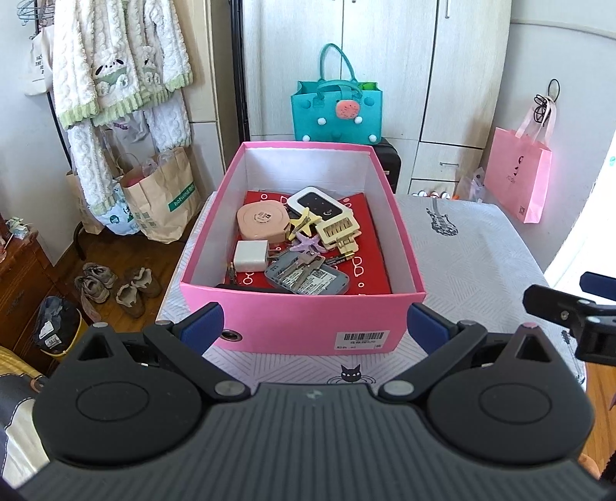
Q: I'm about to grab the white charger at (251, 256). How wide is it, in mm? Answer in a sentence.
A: The white charger at (251, 256) measures 44 mm across.
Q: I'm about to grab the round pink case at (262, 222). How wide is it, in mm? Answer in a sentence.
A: The round pink case at (262, 222) measures 73 mm across.
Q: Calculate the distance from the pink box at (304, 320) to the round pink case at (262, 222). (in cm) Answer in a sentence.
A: The actual distance between the pink box at (304, 320) and the round pink case at (262, 222) is close to 19.4 cm.
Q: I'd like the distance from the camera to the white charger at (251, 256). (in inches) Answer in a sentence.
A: The range from the camera to the white charger at (251, 256) is 13.8 in.
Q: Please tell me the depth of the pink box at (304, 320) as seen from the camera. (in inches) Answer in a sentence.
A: The distance from the camera to the pink box at (304, 320) is 9.3 in.
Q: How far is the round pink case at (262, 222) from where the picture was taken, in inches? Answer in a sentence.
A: The round pink case at (262, 222) sits 15.5 in from the camera.
